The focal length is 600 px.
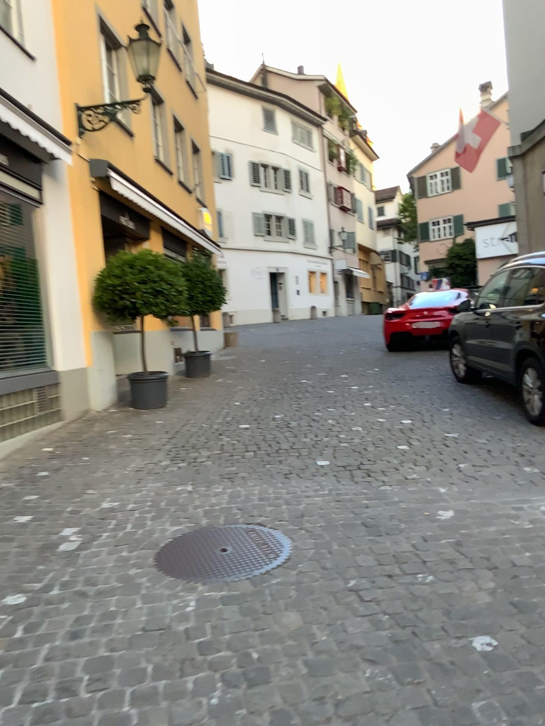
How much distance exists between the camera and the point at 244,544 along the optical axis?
3.26 m

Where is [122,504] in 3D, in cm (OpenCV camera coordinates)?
(-100, 101, 404)

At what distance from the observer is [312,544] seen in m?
3.22

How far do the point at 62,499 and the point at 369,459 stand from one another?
2328 millimetres

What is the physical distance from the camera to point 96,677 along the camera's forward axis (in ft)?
7.10

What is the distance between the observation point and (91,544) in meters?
3.41

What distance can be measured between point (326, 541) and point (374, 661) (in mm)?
1087

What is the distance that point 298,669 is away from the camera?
2.14 metres

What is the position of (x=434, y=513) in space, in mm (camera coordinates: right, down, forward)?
(979, 951, 3602)

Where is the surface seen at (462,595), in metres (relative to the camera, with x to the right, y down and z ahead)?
(0.84, 1.05, 2.62)

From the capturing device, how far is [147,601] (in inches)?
106

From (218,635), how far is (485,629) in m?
1.05

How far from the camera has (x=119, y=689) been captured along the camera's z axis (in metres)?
2.09

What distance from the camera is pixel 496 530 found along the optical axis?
3332 millimetres

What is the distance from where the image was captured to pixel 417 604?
101 inches
